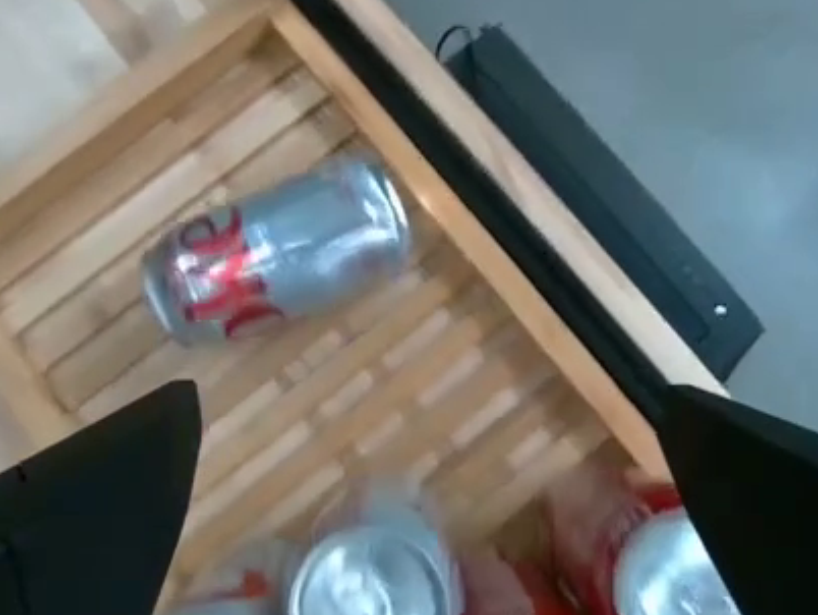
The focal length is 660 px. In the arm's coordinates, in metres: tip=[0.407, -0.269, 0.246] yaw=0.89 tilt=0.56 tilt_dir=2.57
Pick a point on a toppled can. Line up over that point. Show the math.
Toppled can: at (275, 251)
Where the gripper would land: (437, 420)
Gap right in the image ≈ -0.074 m
Gap up in the image ≈ 0.076 m
Image right, in the arm's axes = (cos(yaw), sin(yaw)) = (cos(0.89), sin(0.89)) = (0.629, 0.777)
Image up, in the arm's axes = (-sin(yaw), cos(yaw)) = (-0.777, 0.629)
Move = gap right × image right + gap up × image up = -0.074 × (0.629, 0.777) + 0.076 × (-0.777, 0.629) = (-0.106, -0.010) m
Target = tip + move = (0.407, -0.269) + (-0.106, -0.010) = (0.301, -0.279) m
Length of the move = √((-0.106)² + (-0.010)²) = 0.106 m
Lined up before the move (within 0.02 m)? 0.106 ≥ 0.02, so no
